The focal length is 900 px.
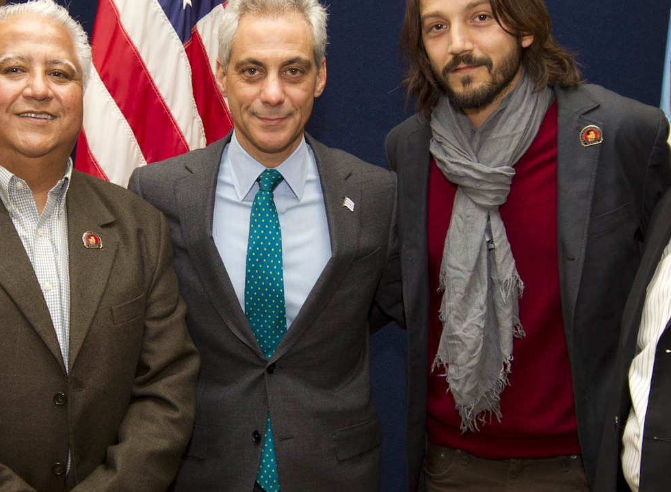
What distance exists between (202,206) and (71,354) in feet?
1.61

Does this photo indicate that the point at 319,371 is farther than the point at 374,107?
No

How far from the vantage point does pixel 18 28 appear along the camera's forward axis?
1999mm

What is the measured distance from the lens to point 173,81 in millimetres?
2778

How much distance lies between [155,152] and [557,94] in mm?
1187

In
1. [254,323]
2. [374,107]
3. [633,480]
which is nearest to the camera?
[633,480]

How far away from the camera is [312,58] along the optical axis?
2233 mm

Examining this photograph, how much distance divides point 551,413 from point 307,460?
0.59m

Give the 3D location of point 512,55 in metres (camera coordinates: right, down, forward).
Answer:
(0.44, -0.47, 2.29)

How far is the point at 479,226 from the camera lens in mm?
2180

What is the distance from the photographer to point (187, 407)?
194 cm

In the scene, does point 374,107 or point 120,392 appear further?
point 374,107

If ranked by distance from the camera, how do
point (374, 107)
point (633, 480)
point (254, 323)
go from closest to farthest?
1. point (633, 480)
2. point (254, 323)
3. point (374, 107)

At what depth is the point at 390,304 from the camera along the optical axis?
238cm

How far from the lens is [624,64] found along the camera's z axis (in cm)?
316

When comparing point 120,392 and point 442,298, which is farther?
point 442,298

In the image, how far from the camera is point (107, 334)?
1.90 metres

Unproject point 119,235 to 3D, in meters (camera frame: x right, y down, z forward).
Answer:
(-0.49, -0.02, 1.99)

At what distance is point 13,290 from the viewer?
183 centimetres

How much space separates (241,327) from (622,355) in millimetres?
819

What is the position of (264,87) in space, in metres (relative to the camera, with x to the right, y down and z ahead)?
(-0.17, -0.38, 2.15)

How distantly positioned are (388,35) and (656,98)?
0.94 m

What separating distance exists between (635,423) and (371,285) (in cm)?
69
